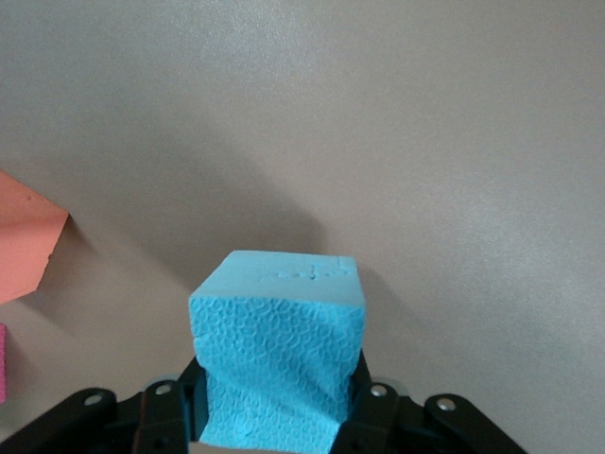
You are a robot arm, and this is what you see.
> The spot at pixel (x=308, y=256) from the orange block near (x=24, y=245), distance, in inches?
They're about 6.1 in apart.
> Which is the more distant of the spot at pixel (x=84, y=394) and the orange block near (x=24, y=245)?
The orange block near (x=24, y=245) is further away.
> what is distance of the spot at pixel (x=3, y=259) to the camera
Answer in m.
It's 0.187 m away.
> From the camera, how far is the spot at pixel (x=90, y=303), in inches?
Roughly 9.1 in from the viewpoint.
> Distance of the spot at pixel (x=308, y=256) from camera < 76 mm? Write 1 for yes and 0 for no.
0
